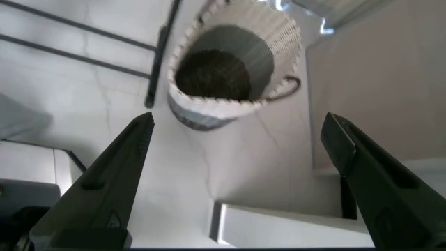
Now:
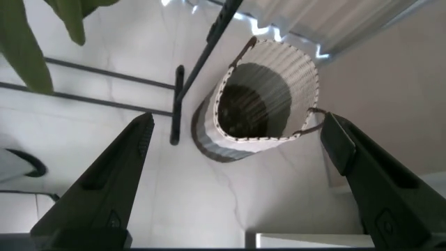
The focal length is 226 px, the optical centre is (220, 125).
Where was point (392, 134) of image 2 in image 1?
[383, 117]
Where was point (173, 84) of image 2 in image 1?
[154, 44]
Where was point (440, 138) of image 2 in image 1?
[431, 123]
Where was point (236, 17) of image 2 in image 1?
out of view
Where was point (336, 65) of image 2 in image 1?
[337, 39]
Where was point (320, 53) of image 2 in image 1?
[325, 27]
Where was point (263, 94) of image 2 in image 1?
[248, 62]
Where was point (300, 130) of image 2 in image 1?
[268, 97]
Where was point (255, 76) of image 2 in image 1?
[238, 41]
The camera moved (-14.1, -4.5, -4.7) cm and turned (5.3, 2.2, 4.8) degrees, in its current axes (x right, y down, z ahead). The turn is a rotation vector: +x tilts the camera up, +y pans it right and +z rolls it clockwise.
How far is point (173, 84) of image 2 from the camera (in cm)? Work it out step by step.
Match in image 1: (154, 44)
Lens distortion: small
Corrected for the turn = (154, 44) rotated by (-5.3, -2.2, -4.8) degrees = (141, 72)
Shift in x = 141 - 173 = -32 px
Pixels from centre = 141 - 220 = -79 px
Depth = (focal length * move right - pixels from centre * move ahead) / shift = (226 * (-14.1) - (-79) * (-4.7)) / (-32) = (-3186.6 - 371.3) / (-32) = -3557.9 / (-32) = 111.2 cm
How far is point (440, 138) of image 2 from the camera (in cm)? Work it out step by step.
Match in image 1: (431, 123)
Lens distortion: small
Corrected for the turn = (431, 123) rotated by (-5.3, -2.2, -4.8) degrees = (415, 127)
Shift in x = 415 - 440 = -25 px
Pixels from centre = 415 - 220 = 195 px
Depth = (focal length * move right - pixels from centre * move ahead) / shift = (226 * (-14.1) - 195 * (-4.7)) / (-25) = (-3186.6 - (-916.5)) / (-25) = -2270.1 / (-25) = 90.8 cm
